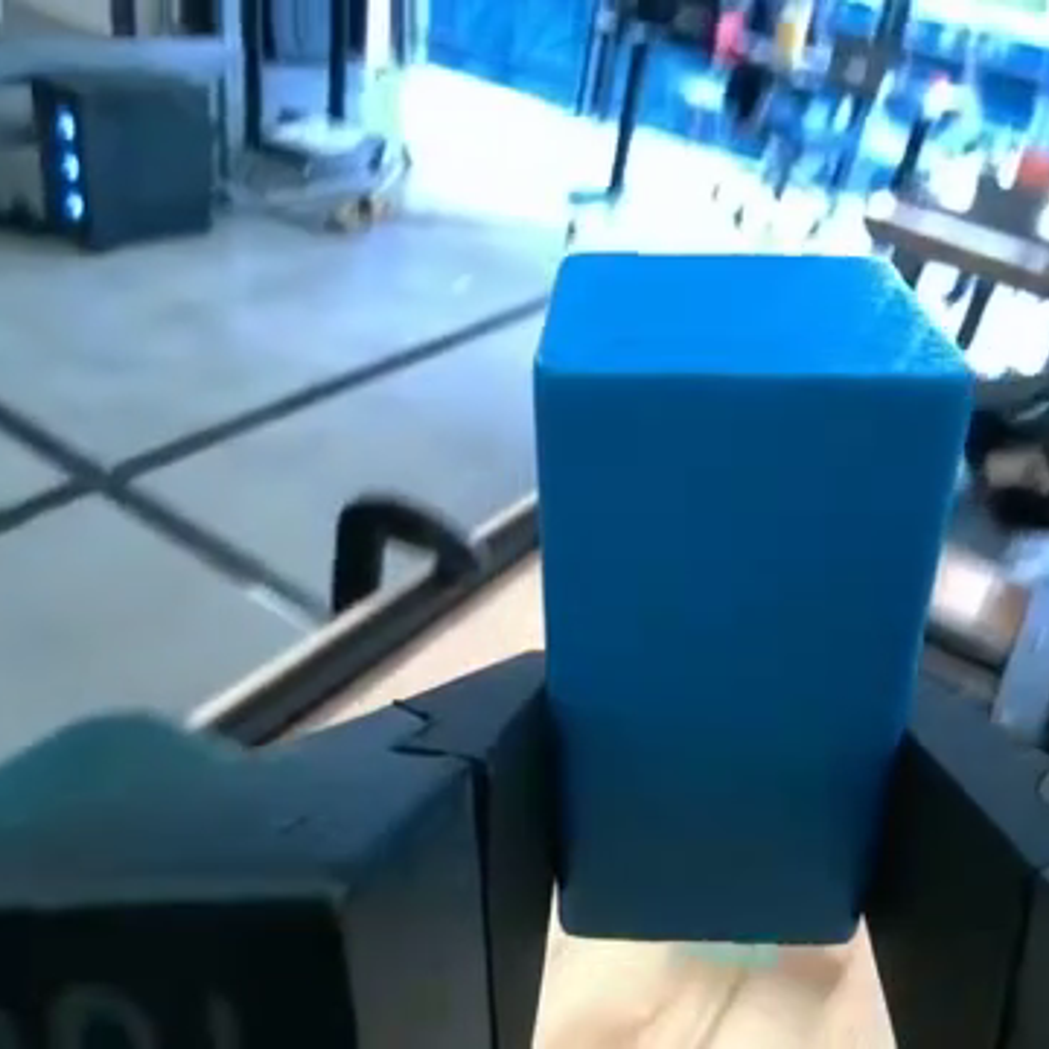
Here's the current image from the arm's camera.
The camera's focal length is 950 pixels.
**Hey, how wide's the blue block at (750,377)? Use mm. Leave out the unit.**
31

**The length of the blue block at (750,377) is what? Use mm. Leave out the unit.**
67

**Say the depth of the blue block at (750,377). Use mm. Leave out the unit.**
67

